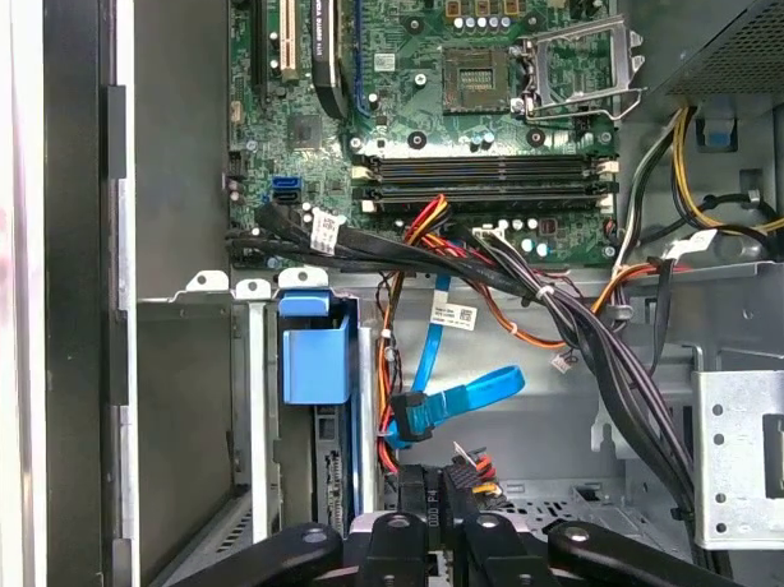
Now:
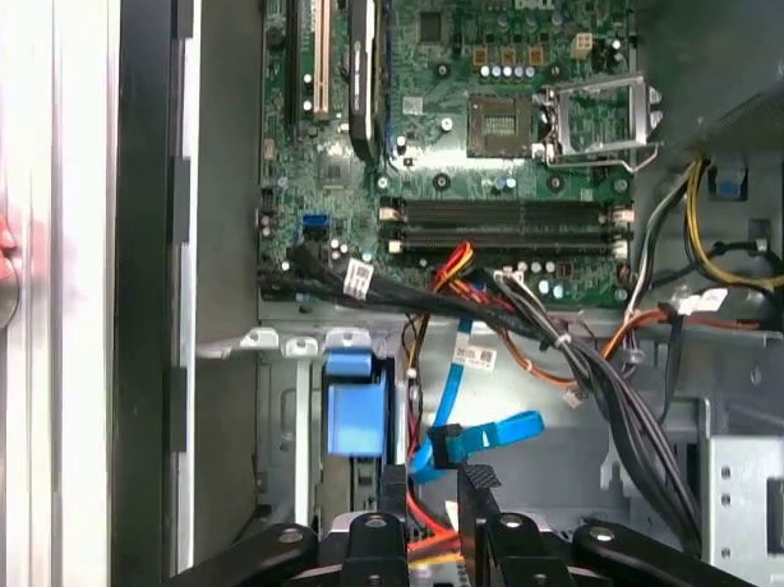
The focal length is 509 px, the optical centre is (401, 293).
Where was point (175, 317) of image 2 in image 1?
[113, 257]
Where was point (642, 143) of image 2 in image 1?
[625, 89]
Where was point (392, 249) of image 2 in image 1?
[366, 209]
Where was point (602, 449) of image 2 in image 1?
[591, 412]
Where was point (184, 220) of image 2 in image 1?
[120, 152]
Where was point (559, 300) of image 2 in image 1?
[544, 259]
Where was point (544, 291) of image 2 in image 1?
[527, 250]
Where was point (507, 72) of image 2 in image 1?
[482, 23]
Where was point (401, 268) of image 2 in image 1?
[377, 231]
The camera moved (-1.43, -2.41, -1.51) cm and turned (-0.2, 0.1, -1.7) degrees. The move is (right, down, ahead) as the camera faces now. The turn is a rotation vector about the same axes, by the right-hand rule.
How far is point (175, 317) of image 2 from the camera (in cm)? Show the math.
Same point in image 1: (113, 257)
Lens distortion: small
Corrected for the turn = (113, 257) rotated by (0.2, -0.1, 1.7) degrees = (113, 247)
Parallax in y = 247 − 317 = -70 px
Pixels from centre = 247 − 293 = -46 px
Depth = (focal length × move down − pixels from centre × move ahead) / parallax = (509 × (-2.41) − (-46) × (-1.51)) / (-70) = (-1226.69 − 69.46) / (-70) = -1296.15 / (-70) = 18.5 cm
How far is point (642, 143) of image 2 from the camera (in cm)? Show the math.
Same point in image 1: (625, 89)
Lens distortion: small
Corrected for the turn = (625, 89) rotated by (0.2, -0.1, 1.7) degrees = (630, 94)
Parallax in y = 94 − 143 = -49 px
Pixels from centre = 94 − 293 = -199 px
Depth = (focal length × move down − pixels from centre × move ahead) / parallax = (509 × (-2.41) − (-199) × (-1.51)) / (-49) = (-1226.69 − 300.49) / (-49) = -1527.18 / (-49) = 31.2 cm
